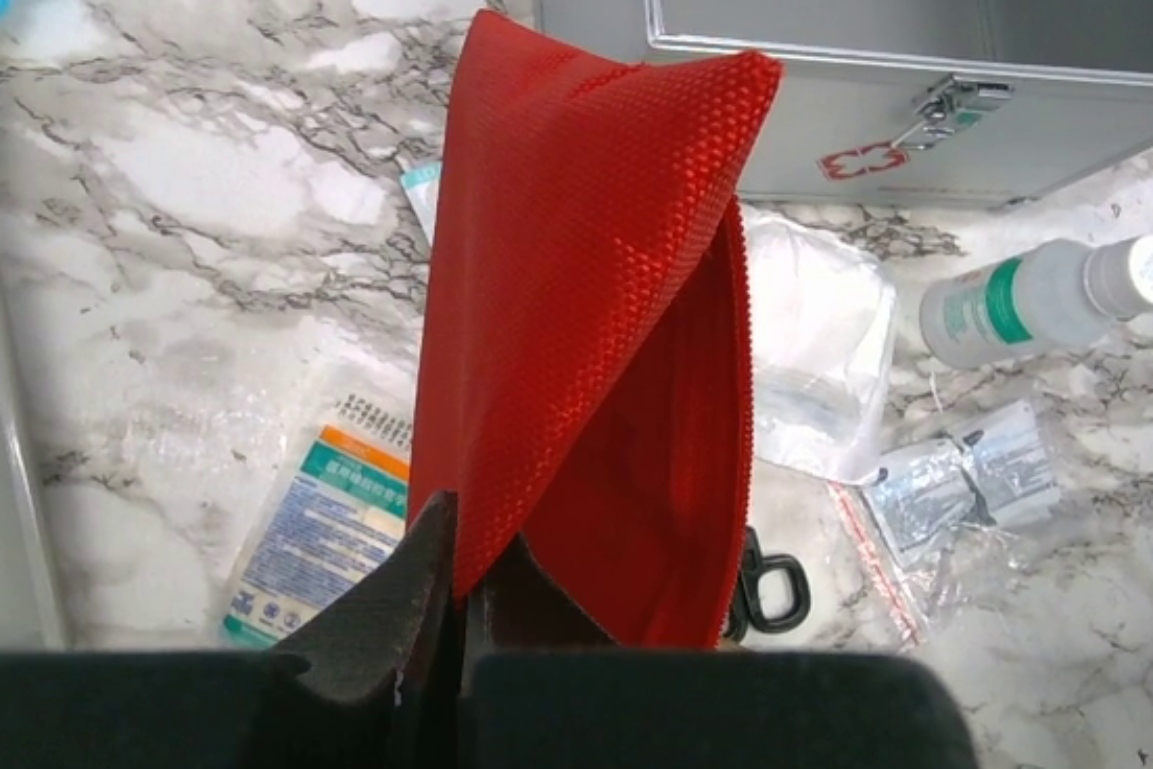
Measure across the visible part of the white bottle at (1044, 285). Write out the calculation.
Physical size ≈ 4.2 cm
Edge pixels: (1038, 247), (1056, 345)
Size in pixels = sqrt((1056 - 1038)^2 + (345 - 247)^2) = 100 px
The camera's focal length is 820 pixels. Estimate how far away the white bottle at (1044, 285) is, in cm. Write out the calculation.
Depth = focal length * physical size / size in pixels = 820 * 4.2 / 100 = 34.4 cm
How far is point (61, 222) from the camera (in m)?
0.31
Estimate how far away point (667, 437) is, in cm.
14.5
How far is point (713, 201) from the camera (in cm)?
9.0
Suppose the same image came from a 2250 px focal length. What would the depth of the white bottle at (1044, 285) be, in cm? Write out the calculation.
Depth = focal length * physical size / size in pixels = 2250 * 4.2 / 100 = 94.5 cm
